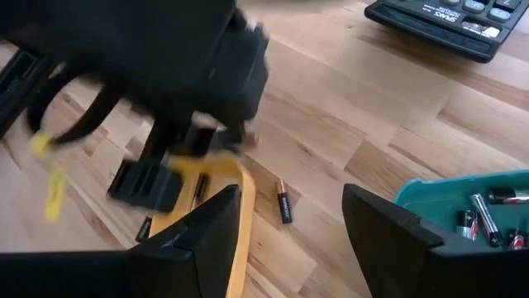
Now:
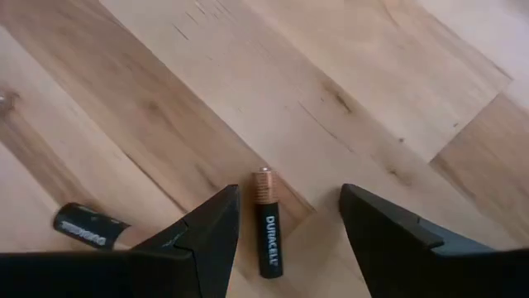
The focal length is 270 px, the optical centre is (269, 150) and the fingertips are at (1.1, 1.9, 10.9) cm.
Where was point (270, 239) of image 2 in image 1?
[285, 207]
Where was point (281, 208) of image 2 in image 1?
[288, 195]
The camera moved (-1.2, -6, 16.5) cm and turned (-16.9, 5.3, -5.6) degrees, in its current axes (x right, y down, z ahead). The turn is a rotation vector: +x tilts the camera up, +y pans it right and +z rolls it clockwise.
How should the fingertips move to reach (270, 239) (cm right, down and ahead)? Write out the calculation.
Same point in image 1: (285, 207)
Lens distortion: small
With the camera's turn undone = (285, 207) rotated by (16.9, -5.3, 5.6) degrees = (258, 127)
Shift in y = 127 - 239 = -112 px
Pixels from centre = 127 - 150 = -23 px
Depth = (focal length · move down - pixels from centre · move ahead) / shift = (270 · (-6) - (-23) · 16.5) / (-112) = (-1620 - (-379.5)) / (-112) = -1240.5 / (-112) = 11.1 cm
Right of the camera = (x - centre x) · depth / focal length = (270 - 269) · 11.1 / 270 = 0.0 cm
Down from the camera = (y - centre y) · depth / focal length = (239 - 150) · 11.1 / 270 = 3.7 cm
Offset = (right, down, depth) - fingertips = (0.0, 3.7, 11.1) - (1.1, 1.9, 10.9) = (-1.1, 1.8, 0.2) cm
If I closed now, would that point be between the fingertips? maybe
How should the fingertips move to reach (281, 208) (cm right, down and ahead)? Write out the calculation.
Same point in image 1: (288, 195)
Lens distortion: small
With the camera's turn undone = (288, 195) rotated by (16.9, -5.3, 5.6) degrees = (262, 115)
Shift in y = 115 - 208 = -93 px
Pixels from centre = 115 - 150 = -35 px
Depth = (focal length · move down - pixels from centre · move ahead) / shift = (270 · (-6) - (-35) · 16.5) / (-93) = (-1620 - (-577.5)) / (-93) = -1042.5 / (-93) = 11.2 cm
Right of the camera = (x - centre x) · depth / focal length = (281 - 269) · 11.2 / 270 = 0.5 cm
Down from the camera = (y - centre y) · depth / focal length = (208 - 150) · 11.2 / 270 = 2.4 cm
Offset = (right, down, depth) - fingertips = (0.5, 2.4, 11.2) - (1.1, 1.9, 10.9) = (-0.6, 0.5, 0.3) cm
If I closed now, would that point be between the fingertips? yes
